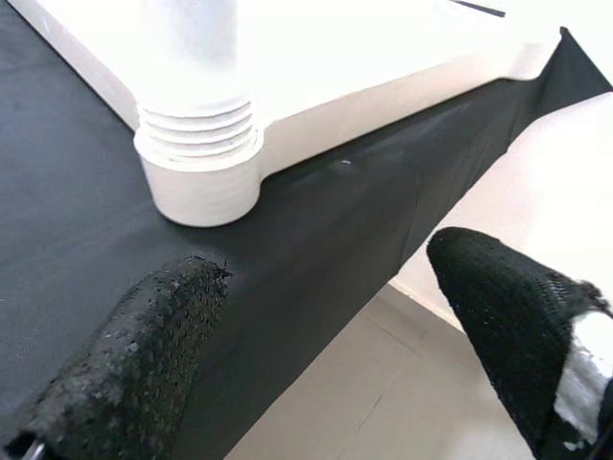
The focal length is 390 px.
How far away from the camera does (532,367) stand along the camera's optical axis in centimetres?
6.8

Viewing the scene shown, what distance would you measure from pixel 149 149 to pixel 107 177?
58 mm

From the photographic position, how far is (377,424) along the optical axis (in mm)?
791

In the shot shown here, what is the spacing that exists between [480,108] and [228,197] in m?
0.27

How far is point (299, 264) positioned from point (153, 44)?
112 mm

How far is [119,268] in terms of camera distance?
16.3cm

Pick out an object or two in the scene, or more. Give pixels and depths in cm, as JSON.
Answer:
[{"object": "ribbed socket", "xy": [195, 154], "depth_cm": 15.6}]

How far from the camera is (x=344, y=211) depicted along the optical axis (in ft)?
0.72

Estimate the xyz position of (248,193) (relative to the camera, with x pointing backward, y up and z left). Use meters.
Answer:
(-0.186, 0.020, 0.030)

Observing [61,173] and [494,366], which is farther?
[61,173]

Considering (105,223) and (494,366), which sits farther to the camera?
(105,223)

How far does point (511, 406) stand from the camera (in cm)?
7.4

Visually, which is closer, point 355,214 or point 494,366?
point 494,366

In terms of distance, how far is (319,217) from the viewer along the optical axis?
208 mm

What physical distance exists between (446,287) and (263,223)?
113 millimetres

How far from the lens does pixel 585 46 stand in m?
0.51

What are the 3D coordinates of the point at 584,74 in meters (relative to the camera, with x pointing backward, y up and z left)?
(-0.511, 0.212, -0.360)

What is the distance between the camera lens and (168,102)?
0.468 feet
